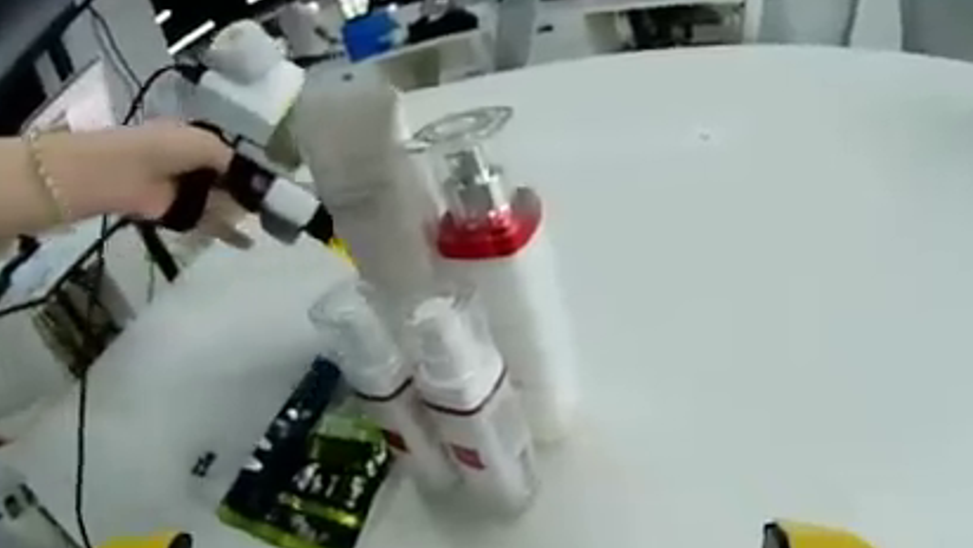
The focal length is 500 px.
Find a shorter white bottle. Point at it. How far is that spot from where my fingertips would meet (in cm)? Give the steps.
Where the fingertips would meet: at (517, 523), depth ~ 12.8 cm
Shorter white bottle: at (466, 386), depth ~ 17.9 cm
Forward = object depth - fingertip depth = 17.9 - 12.8 = 5.1 cm
Right of the fingertips ~ -1.5 cm
Down from the fingertips ~ -3.1 cm
Total distance = sqrt(forward**2 + right**2 + down**2) = sqrt(5.1**2 + (-1.5)**2 + (-3.1)**2) = 6.2 cm
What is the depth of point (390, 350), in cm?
19.6
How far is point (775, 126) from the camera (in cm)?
49.1
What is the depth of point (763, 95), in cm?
58.1
